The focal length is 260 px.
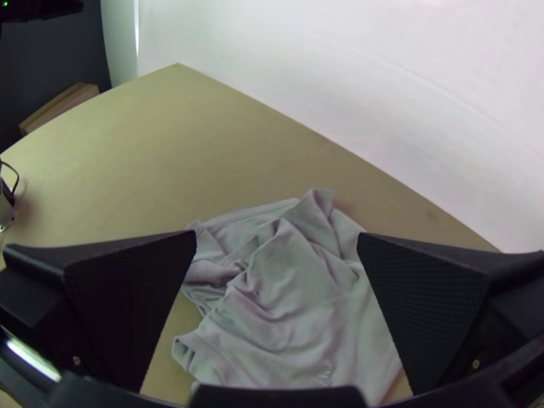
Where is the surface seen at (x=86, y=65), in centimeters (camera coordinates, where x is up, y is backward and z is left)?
(83.8, -116.6, 120.8)

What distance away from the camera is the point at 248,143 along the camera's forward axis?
536mm

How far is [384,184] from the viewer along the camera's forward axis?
19.86 inches

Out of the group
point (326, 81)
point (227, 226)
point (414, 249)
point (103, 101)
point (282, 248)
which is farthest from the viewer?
point (103, 101)

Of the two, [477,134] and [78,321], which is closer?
[78,321]

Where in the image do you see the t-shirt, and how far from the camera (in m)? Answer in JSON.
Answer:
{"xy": [295, 302], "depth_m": 0.338}

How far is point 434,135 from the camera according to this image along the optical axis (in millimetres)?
429

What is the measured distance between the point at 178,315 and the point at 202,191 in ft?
0.716

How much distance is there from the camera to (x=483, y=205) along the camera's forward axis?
425mm

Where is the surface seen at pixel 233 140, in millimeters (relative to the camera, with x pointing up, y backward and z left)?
(135, -537, 83)

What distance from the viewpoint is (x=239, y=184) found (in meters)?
0.461

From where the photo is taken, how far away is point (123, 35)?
95.8 centimetres

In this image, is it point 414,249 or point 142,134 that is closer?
point 414,249

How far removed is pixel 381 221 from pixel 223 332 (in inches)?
12.79

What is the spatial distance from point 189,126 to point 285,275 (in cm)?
39.5

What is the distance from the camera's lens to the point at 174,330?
292 millimetres

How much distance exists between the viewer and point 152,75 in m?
0.708

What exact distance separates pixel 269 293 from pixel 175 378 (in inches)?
6.87
